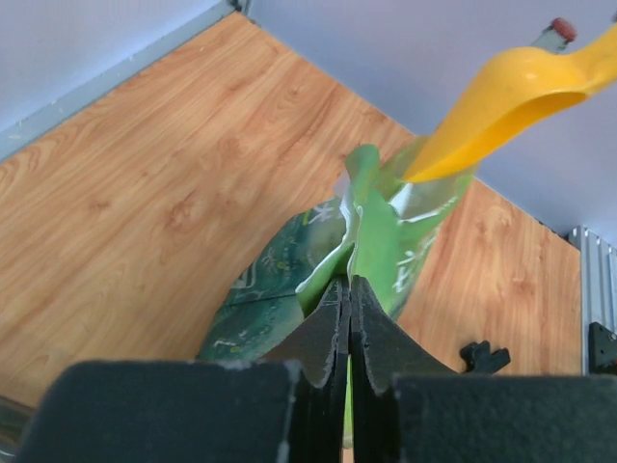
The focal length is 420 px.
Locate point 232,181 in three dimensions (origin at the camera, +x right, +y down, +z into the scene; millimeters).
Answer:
(-86, -58, 497)

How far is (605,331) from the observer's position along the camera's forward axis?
1.942ft

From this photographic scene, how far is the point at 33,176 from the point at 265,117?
27.2cm

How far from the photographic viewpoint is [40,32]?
0.418m

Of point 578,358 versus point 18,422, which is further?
point 578,358

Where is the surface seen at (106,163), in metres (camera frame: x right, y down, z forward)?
(-0.206, -0.070, 0.453)

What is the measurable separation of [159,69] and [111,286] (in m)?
0.296

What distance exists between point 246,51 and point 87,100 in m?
0.234

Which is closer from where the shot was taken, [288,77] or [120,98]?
[120,98]

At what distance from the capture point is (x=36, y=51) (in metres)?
0.429

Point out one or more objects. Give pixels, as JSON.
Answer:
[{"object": "green bag", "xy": [376, 246]}]

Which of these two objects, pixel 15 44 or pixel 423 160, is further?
pixel 15 44

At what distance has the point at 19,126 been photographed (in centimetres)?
45.6

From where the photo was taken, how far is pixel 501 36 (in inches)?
22.87

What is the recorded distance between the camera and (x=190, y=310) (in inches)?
15.95

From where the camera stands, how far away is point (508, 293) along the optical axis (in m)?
0.571

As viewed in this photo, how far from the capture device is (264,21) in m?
0.728

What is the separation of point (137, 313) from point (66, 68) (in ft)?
0.939
